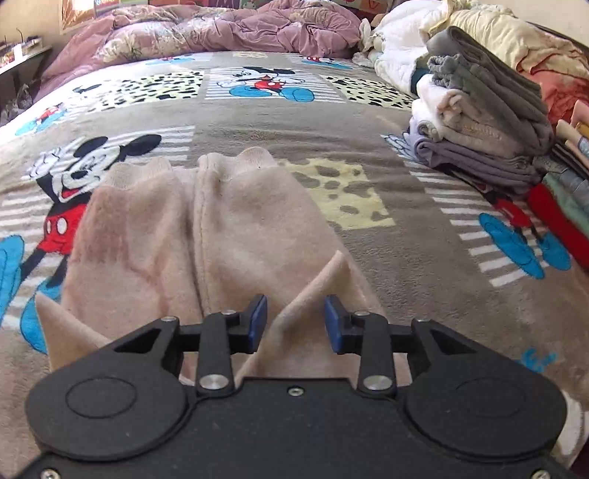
what is distance of point (230, 36) to the camera
A. 918 mm
B. 1902 mm

A

distance camera point (290, 333)
A. 144 mm
B. 68 mm
C. 303 mm

A

Using depth, how far is point (483, 318) from point (301, 271)?
A. 170 mm
B. 267 mm

A

What's the 3D distance point (375, 247) to point (87, 274)?
A. 240 mm
B. 152 mm
C. 378 mm
D. 594 mm

A

Find the depth of point (301, 271).
A. 99 mm
B. 186 mm
C. 53 mm
D. 347 mm

B

